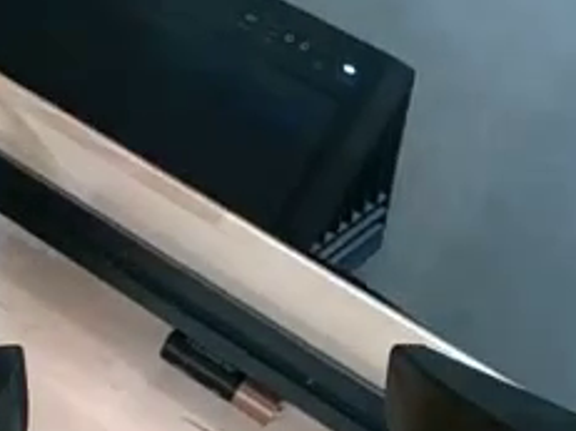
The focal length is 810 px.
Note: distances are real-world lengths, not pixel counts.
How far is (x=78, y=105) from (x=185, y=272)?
438 millimetres

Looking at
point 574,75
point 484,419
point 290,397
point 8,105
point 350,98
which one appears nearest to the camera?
point 484,419

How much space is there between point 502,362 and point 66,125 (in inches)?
35.56

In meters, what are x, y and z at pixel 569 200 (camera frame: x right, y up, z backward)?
(0.359, 0.018, -1.139)

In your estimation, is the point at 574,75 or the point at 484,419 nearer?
the point at 484,419

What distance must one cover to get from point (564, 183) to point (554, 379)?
0.257 metres

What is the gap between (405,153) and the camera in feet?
3.829

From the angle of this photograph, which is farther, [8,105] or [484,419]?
[8,105]

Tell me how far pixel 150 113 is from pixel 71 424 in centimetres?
41.2

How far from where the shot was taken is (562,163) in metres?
1.146

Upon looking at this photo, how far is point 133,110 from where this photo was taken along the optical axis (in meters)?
0.689

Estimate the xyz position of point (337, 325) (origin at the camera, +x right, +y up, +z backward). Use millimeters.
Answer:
(17, -40, -300)

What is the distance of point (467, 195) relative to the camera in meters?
1.152

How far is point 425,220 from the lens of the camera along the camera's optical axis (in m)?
1.153

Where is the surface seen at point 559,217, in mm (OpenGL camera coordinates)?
(346, -5, -1138)

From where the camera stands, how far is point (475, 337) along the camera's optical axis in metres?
1.128

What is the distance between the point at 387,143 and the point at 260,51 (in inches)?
5.15

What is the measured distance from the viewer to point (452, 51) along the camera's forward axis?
1.178 m

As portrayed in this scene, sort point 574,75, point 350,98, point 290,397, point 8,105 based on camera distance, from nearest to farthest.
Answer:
point 290,397
point 8,105
point 350,98
point 574,75

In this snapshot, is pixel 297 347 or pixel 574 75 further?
pixel 574 75

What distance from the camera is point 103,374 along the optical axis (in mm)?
314

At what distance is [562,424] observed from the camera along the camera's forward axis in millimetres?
86

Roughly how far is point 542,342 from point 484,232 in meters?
0.159
